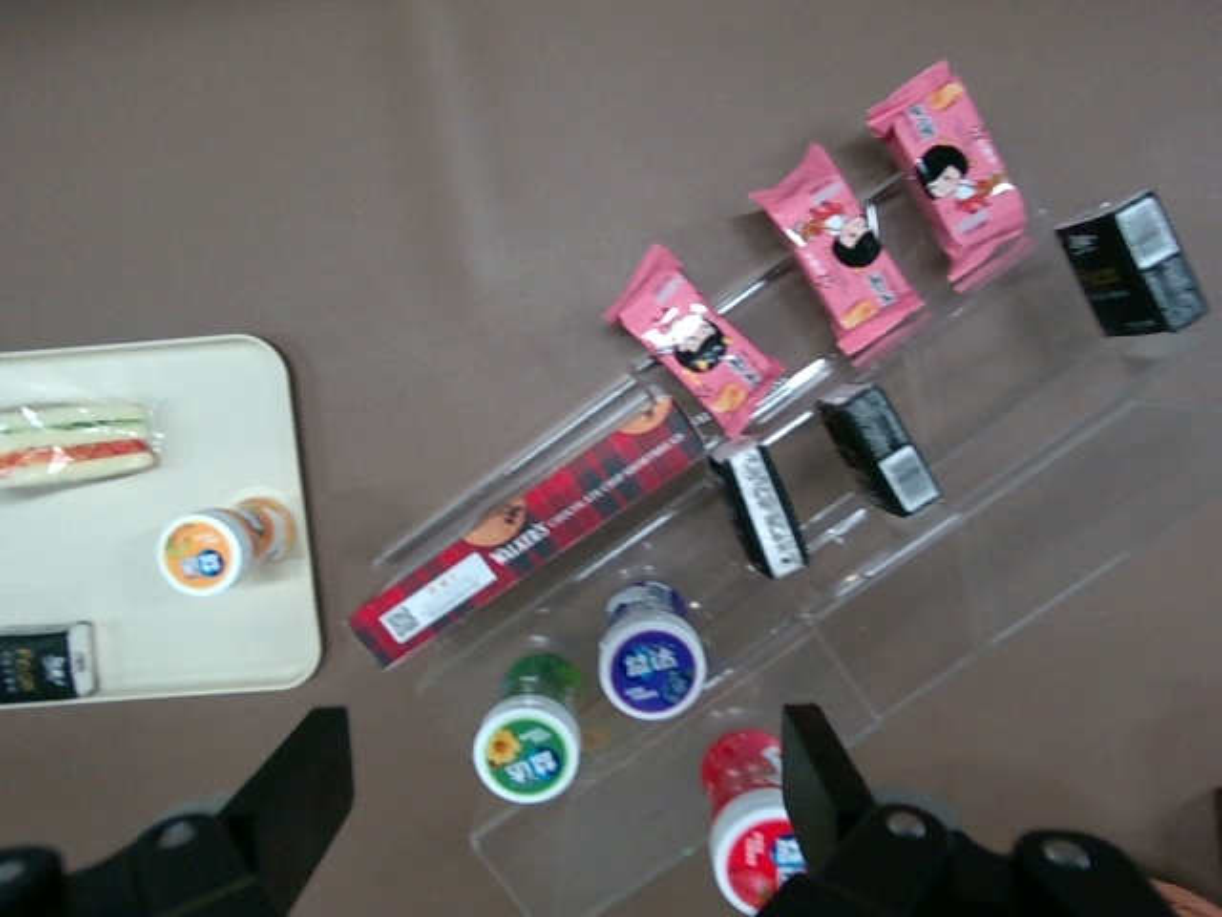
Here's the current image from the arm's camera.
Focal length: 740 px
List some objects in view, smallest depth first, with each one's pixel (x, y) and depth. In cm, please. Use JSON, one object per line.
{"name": "black small box", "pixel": [1127, 258], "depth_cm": 38.2}
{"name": "white bottle green lid", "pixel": [526, 749], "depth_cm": 38.3}
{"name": "black small box", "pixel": [862, 421], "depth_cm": 38.9}
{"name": "black small box", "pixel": [766, 522], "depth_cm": 39.7}
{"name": "red plaid cookie box", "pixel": [516, 539], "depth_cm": 43.1}
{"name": "pink snack packet", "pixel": [932, 128], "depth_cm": 44.6}
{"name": "pink snack packet", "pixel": [860, 285], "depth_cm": 45.8}
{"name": "pink snack packet", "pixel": [659, 304], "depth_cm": 46.0}
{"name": "white bottle orange label", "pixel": [205, 553], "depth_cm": 46.5}
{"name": "wrapped sandwich", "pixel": [60, 444], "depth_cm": 51.8}
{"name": "clear acrylic display rack", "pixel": [1045, 444], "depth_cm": 53.4}
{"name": "white plastic tray", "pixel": [222, 407], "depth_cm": 53.7}
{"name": "black small box", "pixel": [58, 663], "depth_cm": 54.3}

